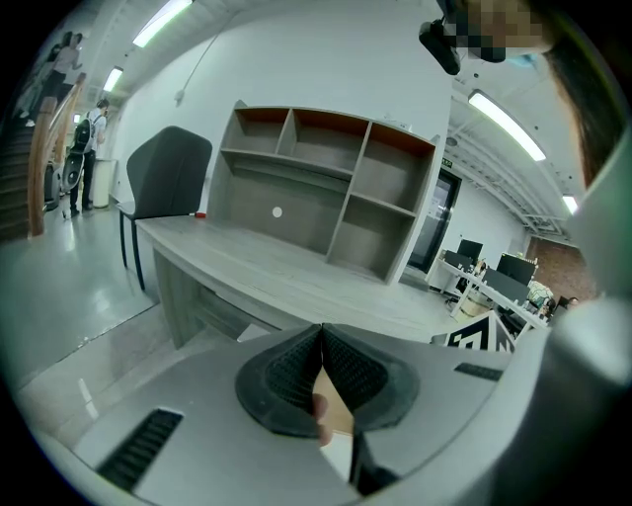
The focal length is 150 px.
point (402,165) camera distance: 51.7 cm
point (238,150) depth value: 51.7 cm
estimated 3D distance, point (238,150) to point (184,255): 48.8 cm
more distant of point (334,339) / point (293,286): point (293,286)
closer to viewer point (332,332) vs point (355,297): point (332,332)
